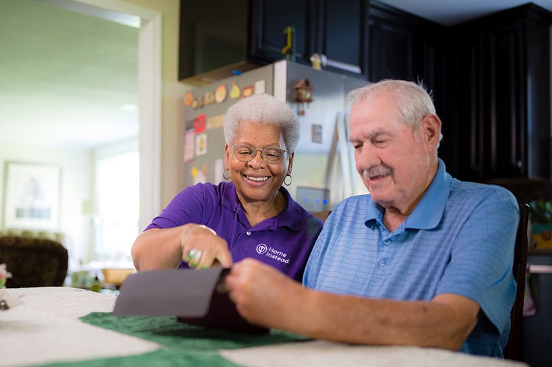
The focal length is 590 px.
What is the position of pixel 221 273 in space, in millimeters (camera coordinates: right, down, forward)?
(-74, 123, 810)

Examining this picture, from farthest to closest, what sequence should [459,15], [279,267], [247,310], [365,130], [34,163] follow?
[34,163]
[459,15]
[279,267]
[365,130]
[247,310]

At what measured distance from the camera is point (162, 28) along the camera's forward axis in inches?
138

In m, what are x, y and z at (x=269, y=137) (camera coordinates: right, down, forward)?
(-0.02, -0.12, 1.61)

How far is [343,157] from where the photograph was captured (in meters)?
3.06

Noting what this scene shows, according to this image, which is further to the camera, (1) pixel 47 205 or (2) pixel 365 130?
(1) pixel 47 205

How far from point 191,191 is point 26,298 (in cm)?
52

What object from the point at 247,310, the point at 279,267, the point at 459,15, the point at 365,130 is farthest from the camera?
the point at 459,15

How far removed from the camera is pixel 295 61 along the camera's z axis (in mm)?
3311

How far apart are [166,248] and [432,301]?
0.58 m

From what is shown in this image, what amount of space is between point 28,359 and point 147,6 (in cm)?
306

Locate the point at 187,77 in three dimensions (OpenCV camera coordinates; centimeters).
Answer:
(-52, -63, 348)

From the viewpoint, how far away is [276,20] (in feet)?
10.7

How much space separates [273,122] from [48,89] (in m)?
5.46

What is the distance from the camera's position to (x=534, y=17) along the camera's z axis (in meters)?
4.23

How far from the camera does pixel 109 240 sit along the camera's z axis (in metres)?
10.0

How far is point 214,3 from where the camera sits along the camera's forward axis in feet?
10.9

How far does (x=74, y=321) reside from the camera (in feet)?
3.28

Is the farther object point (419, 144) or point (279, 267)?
point (279, 267)

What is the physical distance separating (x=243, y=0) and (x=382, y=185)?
7.27 ft

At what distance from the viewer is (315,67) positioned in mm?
3285

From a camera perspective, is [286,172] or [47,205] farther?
[47,205]

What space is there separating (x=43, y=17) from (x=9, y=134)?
5.30 metres
